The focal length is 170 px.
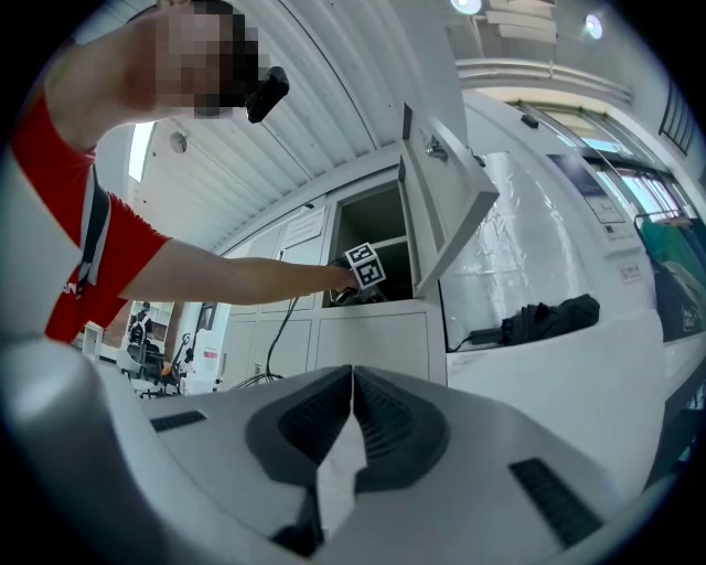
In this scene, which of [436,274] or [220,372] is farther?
[220,372]

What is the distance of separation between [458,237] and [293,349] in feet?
1.50

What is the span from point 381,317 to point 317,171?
173.8 cm

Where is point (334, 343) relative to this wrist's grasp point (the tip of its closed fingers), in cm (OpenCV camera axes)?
(-3.9, 9.6, 27.4)

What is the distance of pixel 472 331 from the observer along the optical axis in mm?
300

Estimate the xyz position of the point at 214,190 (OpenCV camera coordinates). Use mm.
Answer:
(-1770, -1153, 1585)

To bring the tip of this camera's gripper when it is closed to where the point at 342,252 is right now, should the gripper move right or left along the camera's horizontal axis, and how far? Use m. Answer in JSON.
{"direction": "left", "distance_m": 0.034}

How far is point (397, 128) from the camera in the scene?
1.11 metres

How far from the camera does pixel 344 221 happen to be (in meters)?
0.63

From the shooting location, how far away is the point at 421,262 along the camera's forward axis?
344 mm

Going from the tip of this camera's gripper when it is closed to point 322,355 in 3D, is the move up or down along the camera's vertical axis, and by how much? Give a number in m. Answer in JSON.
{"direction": "down", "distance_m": 0.129}

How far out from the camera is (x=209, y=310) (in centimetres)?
294.6

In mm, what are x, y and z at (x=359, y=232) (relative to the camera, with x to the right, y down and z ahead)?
(21, -217, 717)

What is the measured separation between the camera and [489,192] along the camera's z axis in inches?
4.02

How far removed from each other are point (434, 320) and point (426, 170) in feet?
0.95

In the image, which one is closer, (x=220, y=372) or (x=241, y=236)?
(x=220, y=372)

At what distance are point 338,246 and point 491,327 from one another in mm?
490

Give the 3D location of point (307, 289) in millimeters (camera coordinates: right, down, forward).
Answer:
(-99, 18, 343)

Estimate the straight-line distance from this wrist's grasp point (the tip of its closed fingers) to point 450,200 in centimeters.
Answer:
22.6

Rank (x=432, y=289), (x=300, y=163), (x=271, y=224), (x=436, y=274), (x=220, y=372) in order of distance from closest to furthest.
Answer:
(x=436, y=274)
(x=432, y=289)
(x=220, y=372)
(x=300, y=163)
(x=271, y=224)

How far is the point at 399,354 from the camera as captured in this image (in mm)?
304

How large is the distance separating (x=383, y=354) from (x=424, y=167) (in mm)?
389

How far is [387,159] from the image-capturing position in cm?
122.7

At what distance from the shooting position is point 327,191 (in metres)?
1.54

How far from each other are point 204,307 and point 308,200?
355.6cm

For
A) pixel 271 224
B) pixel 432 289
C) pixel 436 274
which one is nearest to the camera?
pixel 436 274
